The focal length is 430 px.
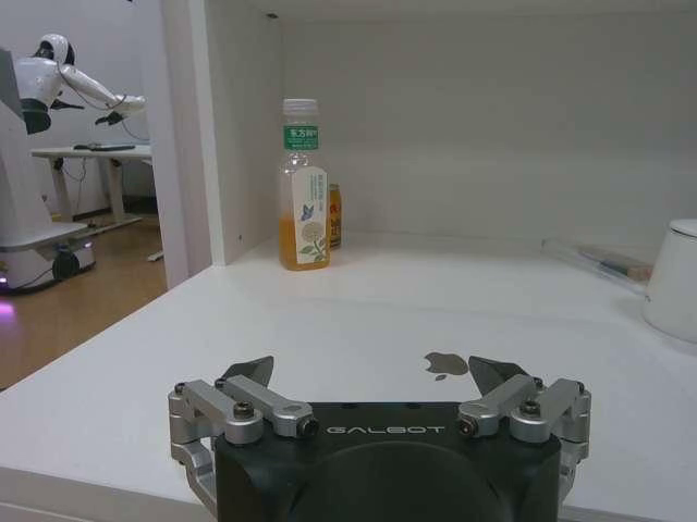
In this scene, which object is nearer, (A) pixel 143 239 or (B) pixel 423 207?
(B) pixel 423 207

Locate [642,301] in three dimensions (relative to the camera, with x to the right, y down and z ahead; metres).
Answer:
(0.317, 0.037, 0.460)

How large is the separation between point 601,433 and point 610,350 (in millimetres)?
114

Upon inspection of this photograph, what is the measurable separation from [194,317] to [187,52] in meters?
0.530

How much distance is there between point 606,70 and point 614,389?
20.05 inches

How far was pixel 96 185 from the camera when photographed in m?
4.161

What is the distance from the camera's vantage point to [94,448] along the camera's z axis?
24.0 cm

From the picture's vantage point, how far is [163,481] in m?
0.219

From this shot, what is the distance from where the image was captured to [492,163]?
67.1 cm

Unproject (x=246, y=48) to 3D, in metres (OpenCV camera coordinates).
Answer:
(-0.135, -0.289, 0.561)

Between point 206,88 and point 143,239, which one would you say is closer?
point 206,88

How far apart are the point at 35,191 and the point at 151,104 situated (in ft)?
7.170

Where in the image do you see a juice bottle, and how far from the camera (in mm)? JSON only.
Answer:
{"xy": [303, 185], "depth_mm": 505}

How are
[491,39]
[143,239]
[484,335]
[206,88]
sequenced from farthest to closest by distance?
[143,239] > [491,39] > [206,88] > [484,335]

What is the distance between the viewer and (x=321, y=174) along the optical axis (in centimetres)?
51.0

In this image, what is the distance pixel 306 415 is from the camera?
129 millimetres

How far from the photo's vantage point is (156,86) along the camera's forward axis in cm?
74.3

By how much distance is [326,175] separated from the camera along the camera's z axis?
0.514 meters
